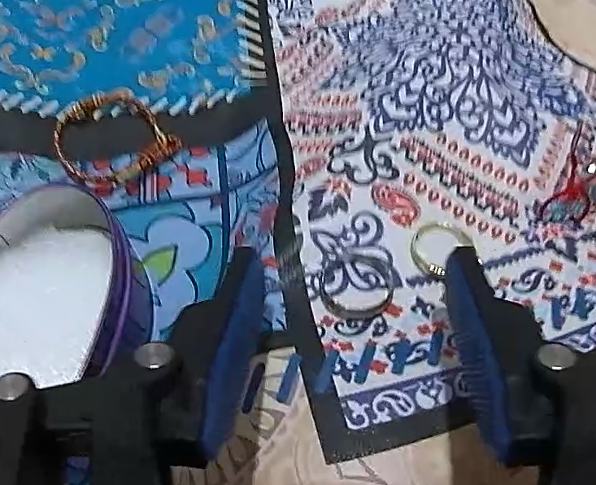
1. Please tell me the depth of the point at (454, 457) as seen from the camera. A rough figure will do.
Roughly 11 centimeters
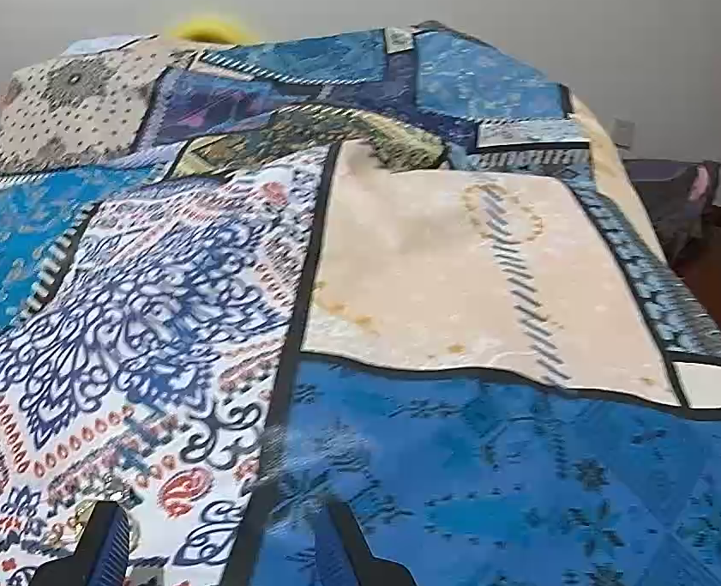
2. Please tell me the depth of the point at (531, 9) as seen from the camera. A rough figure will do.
Roughly 130 centimeters
